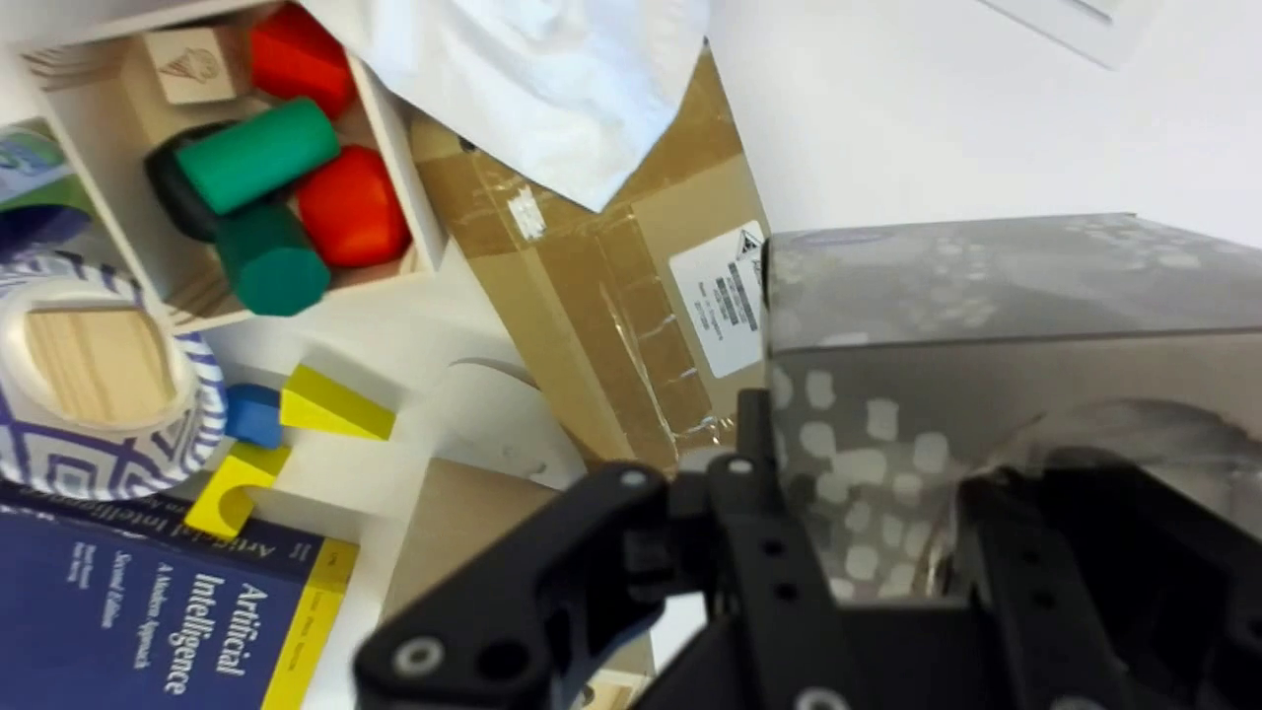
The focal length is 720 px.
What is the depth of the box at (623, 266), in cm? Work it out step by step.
Real size ≈ 14.6 cm
Endpoints: (496, 308), (764, 221)
Size in the image = √((764 - 496)² + (308 - 221)²) = 282 px
Depth = focal length · real size / size in the image = 720 · 14.6 / 282 = 37.3 cm
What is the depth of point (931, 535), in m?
0.10
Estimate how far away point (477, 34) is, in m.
0.29
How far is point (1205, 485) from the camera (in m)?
0.12
